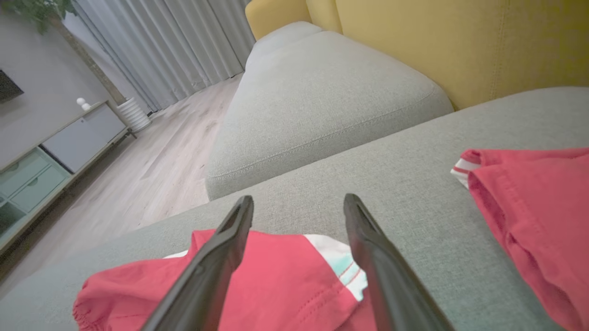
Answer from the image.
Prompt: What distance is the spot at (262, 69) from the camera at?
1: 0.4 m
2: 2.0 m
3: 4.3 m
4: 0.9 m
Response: 4

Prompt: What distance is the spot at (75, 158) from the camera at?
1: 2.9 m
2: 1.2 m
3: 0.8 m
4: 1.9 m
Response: 4

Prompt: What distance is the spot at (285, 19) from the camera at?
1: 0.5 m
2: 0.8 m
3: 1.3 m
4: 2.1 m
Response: 4

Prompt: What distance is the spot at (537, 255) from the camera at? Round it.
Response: 0.1 m

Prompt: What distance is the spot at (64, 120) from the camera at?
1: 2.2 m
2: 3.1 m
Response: 1

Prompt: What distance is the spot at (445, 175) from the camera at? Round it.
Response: 0.2 m

